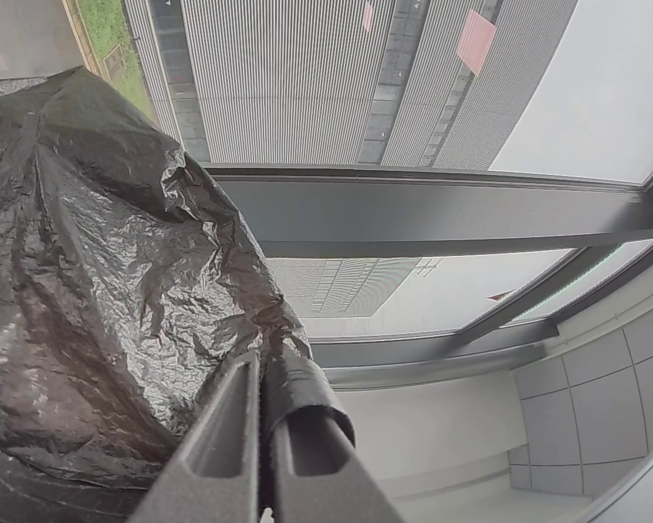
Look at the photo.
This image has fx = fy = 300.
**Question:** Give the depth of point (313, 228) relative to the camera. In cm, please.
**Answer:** I'd estimate 57.3 cm.

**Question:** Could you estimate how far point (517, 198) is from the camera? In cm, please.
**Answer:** Roughly 76.0 cm from the viewpoint.

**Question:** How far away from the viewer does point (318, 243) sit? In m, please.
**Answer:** The camera is 0.569 m from point (318, 243).

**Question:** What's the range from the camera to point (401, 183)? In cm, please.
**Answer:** Looks like 67.6 cm.

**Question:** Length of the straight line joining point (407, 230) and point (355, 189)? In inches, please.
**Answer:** They're about 5.4 in apart.

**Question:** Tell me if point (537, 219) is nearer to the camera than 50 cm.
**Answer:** nope

